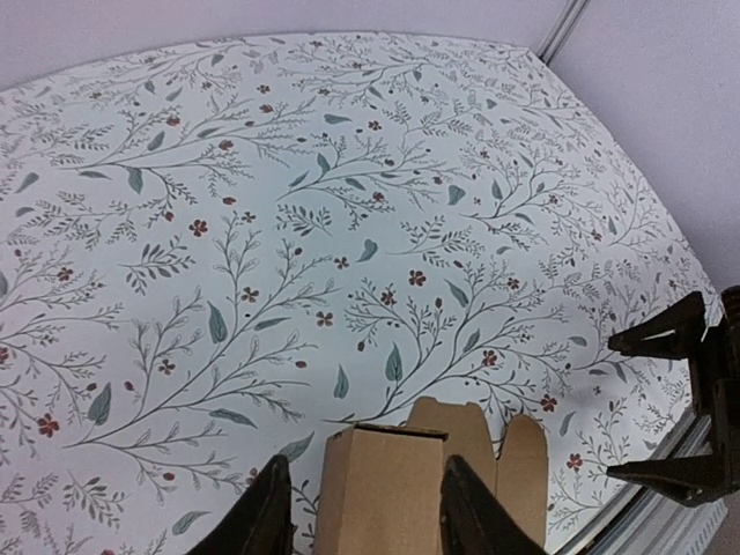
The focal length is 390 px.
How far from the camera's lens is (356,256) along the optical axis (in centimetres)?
34.7

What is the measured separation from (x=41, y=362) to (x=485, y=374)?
1.204 ft

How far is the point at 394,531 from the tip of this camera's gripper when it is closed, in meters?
0.099

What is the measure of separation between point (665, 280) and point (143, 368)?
24.86 inches

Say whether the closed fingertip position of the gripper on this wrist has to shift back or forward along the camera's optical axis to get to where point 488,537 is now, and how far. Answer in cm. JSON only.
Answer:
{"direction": "back", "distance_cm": 3.6}

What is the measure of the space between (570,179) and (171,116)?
52.0 cm

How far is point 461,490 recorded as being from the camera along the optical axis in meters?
0.073

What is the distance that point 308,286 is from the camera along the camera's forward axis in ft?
1.054

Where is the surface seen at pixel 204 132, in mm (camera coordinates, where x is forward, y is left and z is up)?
(376, 172, 147)

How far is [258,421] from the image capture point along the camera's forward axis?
0.850 ft

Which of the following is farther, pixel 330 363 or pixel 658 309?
pixel 658 309

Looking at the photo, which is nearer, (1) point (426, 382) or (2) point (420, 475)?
(2) point (420, 475)

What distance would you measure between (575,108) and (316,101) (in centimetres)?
50.3

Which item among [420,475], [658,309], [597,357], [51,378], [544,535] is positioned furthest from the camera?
[658,309]

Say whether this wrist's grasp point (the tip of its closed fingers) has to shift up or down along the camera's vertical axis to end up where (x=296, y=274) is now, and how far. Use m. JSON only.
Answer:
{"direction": "up", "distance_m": 0.050}

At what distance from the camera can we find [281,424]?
0.262 metres

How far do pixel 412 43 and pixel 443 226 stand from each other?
38.2 cm

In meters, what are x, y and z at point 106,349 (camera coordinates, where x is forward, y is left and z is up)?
(0.252, 0.197, -0.059)

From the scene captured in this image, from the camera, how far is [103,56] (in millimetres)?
402

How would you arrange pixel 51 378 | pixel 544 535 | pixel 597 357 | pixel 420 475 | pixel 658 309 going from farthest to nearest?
pixel 658 309 > pixel 597 357 > pixel 544 535 > pixel 51 378 > pixel 420 475

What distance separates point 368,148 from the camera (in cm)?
41.8

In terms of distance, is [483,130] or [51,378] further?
[483,130]

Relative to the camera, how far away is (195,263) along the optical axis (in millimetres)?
305

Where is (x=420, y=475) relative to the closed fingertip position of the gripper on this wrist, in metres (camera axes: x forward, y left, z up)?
(0.084, -0.026, -0.049)

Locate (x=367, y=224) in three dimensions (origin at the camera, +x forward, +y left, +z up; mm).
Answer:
(366, -1, 43)

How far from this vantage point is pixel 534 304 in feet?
1.214

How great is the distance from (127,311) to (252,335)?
0.104 metres
